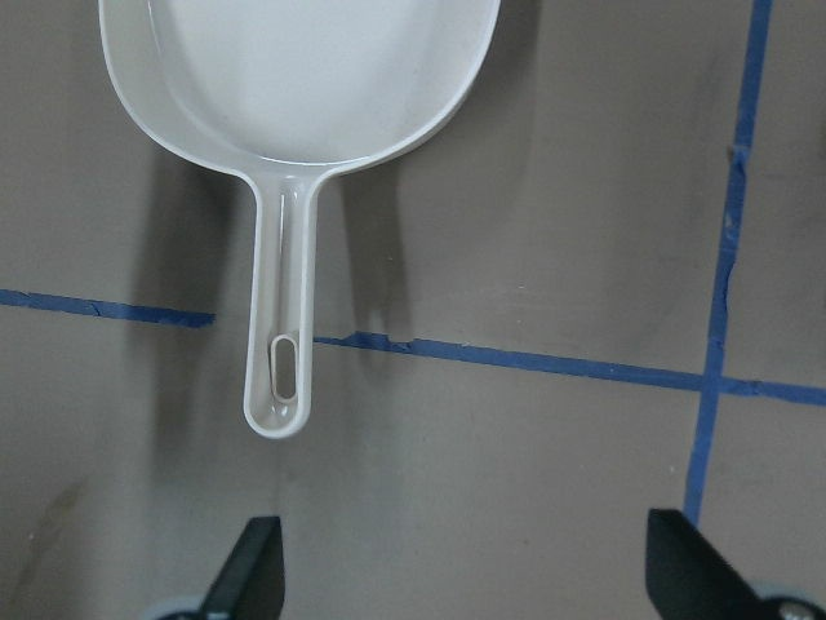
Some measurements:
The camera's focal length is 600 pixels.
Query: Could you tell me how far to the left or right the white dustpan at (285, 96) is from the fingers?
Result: 9.0 cm to the left
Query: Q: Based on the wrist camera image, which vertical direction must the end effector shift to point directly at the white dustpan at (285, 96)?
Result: up
